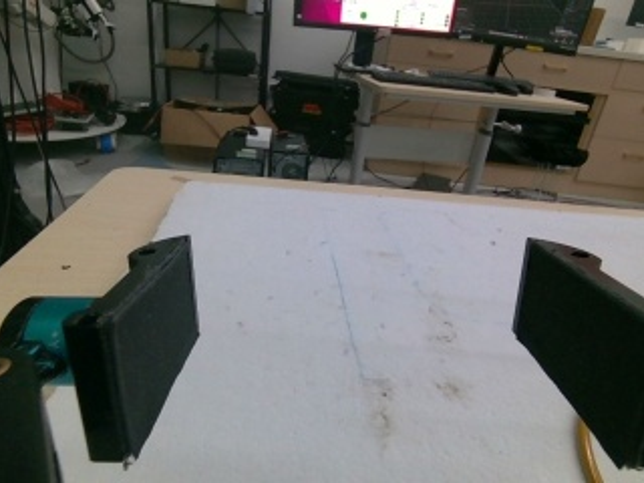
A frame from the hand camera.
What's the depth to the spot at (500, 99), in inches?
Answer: That's 58.8 inches.
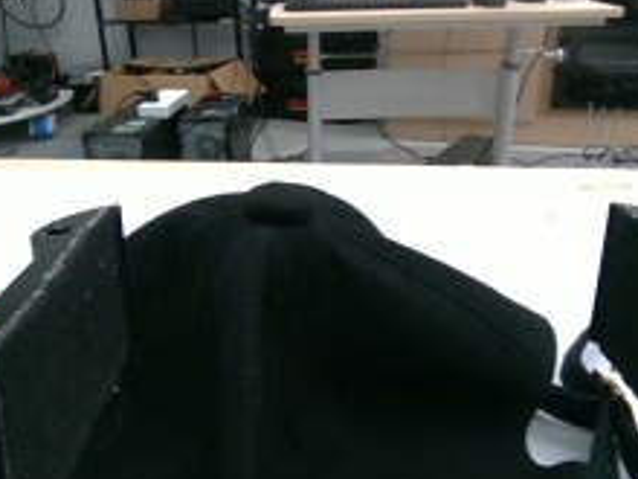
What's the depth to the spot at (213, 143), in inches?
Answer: That's 70.8 inches.
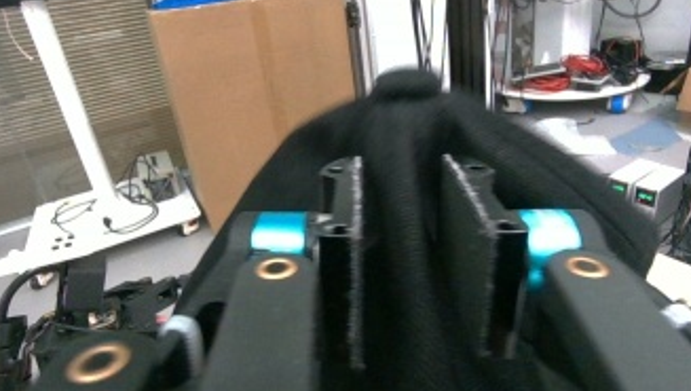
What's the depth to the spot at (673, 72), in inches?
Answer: That's 104.7 inches.
